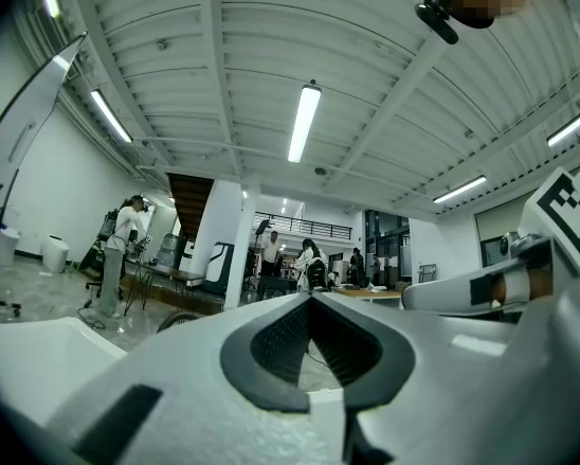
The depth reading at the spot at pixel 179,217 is 421 cm.
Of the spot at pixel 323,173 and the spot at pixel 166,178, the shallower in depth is the spot at pixel 323,173.
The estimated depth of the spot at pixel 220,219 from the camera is 361 cm.
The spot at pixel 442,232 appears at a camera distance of 356 cm.
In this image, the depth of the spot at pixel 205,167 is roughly 304 cm.
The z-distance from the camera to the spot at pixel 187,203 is 392 cm.
